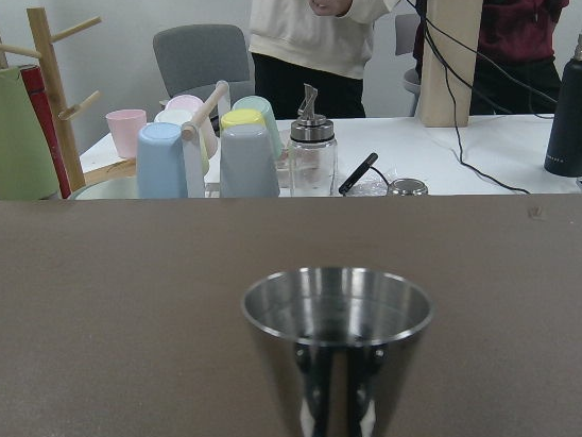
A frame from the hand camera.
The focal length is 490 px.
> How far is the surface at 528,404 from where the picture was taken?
Roughly 277 mm.
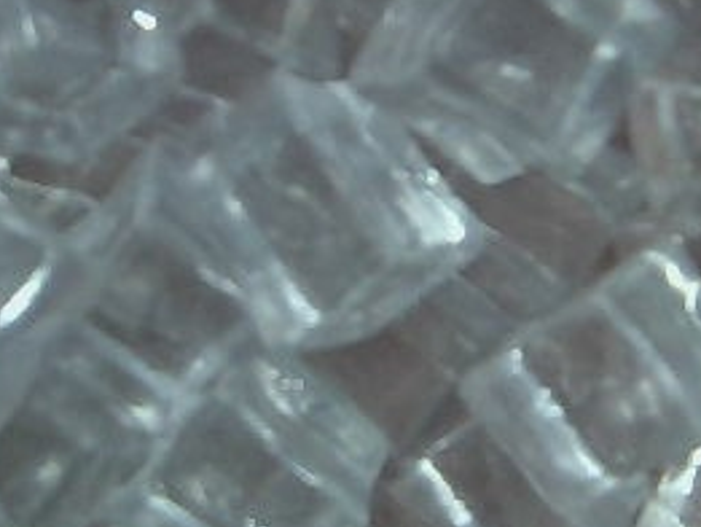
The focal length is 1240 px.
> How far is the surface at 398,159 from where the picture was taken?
Roughly 135 mm.
